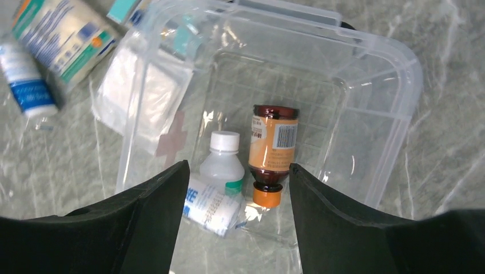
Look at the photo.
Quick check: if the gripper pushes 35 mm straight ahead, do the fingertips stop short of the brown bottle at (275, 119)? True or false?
true
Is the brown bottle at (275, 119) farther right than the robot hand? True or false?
true
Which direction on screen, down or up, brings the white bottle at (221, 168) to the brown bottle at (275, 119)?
up
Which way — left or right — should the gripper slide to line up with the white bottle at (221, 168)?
left
